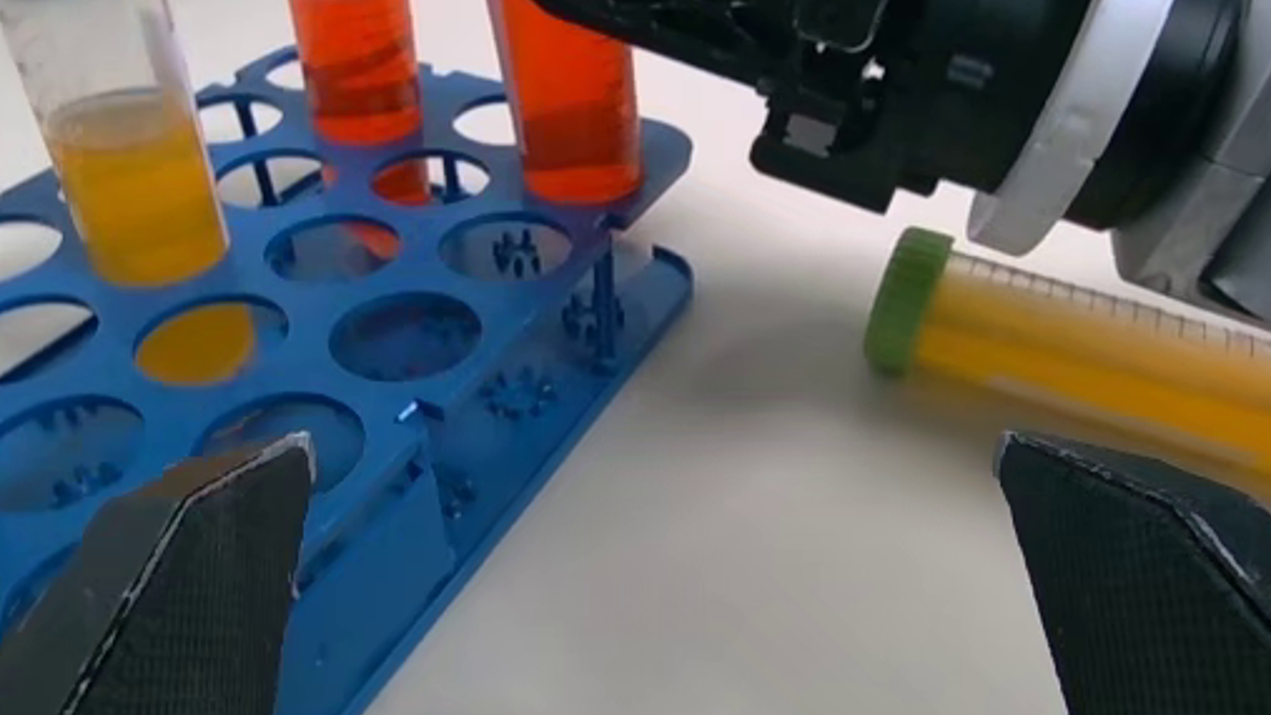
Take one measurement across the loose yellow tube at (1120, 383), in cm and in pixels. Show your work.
Actual size ≈ 2.8 cm
Edge pixels: (1109, 425), (1142, 306)
Size in pixels = √((1142 - 1109)² + (425 - 306)²) = 123 px
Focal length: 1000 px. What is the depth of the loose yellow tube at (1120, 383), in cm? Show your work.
Depth = focal length × actual size / size in pixels = 1000 × 2.8 / 123 = 22.8 cm
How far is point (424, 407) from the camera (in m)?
0.17
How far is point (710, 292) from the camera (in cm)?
26.4
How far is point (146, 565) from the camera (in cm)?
6.8
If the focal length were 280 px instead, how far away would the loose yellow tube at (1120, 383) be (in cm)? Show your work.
Depth = focal length × actual size / size in pixels = 280 × 2.8 / 123 = 6.4 cm
